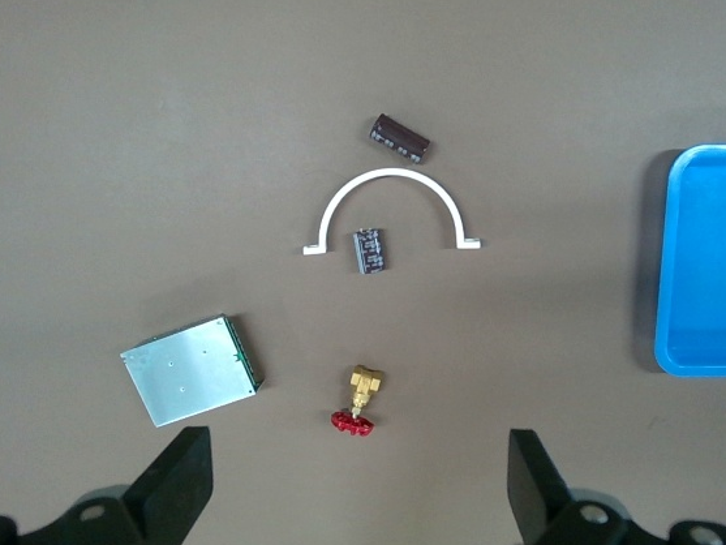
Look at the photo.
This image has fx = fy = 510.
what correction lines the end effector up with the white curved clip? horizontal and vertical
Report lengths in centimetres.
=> It needs 8.9 cm right and 5.1 cm up.
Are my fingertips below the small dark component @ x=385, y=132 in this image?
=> Yes.
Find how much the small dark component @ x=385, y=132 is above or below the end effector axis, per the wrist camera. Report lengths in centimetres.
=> Shift 16.9 cm up to line up.
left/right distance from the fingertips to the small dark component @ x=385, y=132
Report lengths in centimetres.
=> Something like 0.3 cm right.
